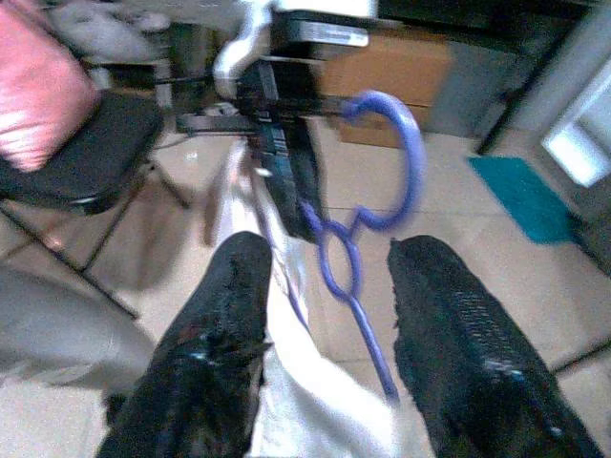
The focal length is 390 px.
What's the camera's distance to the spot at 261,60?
It's about 0.196 m away.

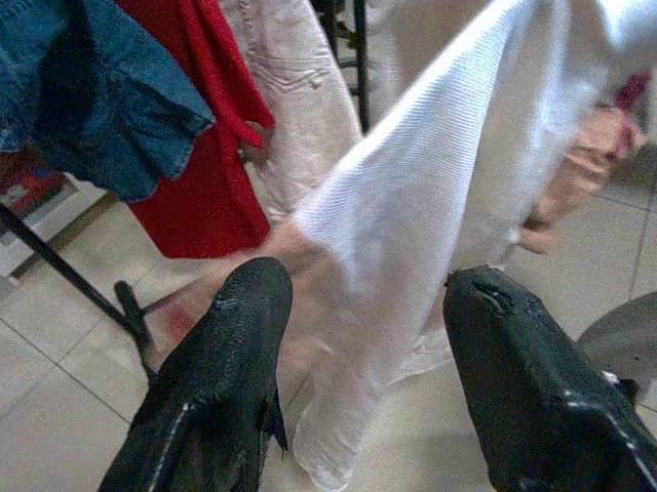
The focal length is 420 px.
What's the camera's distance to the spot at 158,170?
It's about 0.603 m away.

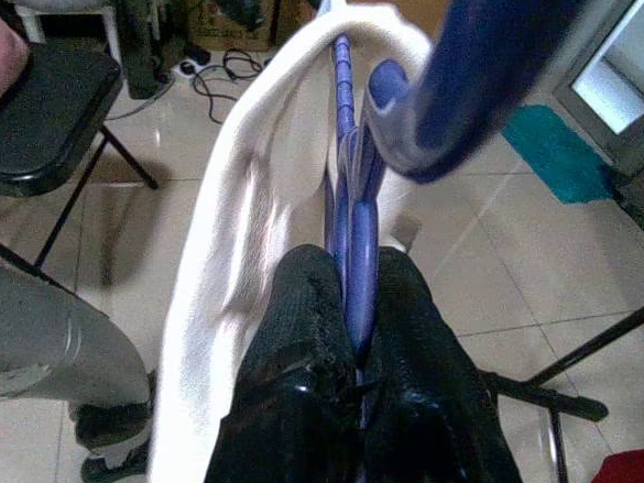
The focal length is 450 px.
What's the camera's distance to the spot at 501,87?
It's about 0.054 m away.

